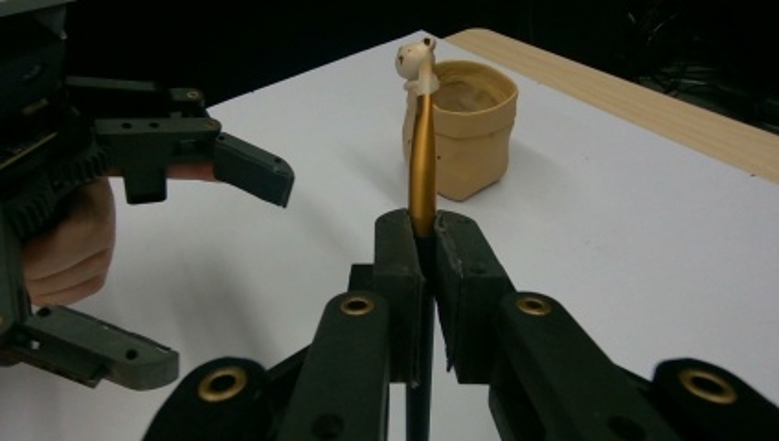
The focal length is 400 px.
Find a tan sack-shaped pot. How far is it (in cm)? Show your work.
Position in the image: (474, 98)
Edges: (475, 63), (475, 192)
Span in pixels = 192 - 63 = 129 px
Physical span ~ 9.5 cm
Distance = focal length * physical span / span in pixels = 400 * 9.5 / 129 = 29.5 cm
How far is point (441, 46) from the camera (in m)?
0.502
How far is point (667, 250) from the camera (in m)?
0.253
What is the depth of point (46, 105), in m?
0.149
